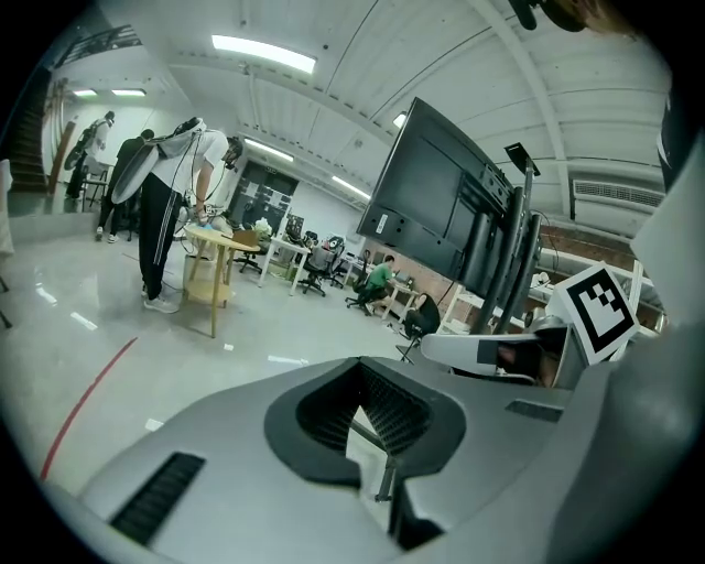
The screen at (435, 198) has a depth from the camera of 52.4 centimeters.
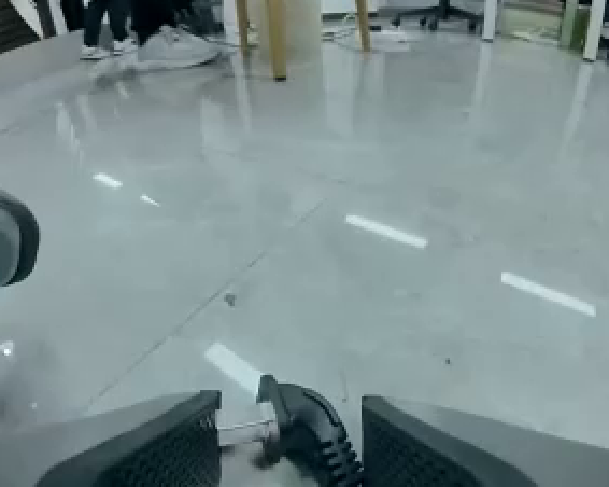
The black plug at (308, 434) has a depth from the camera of 9.7 centimeters.
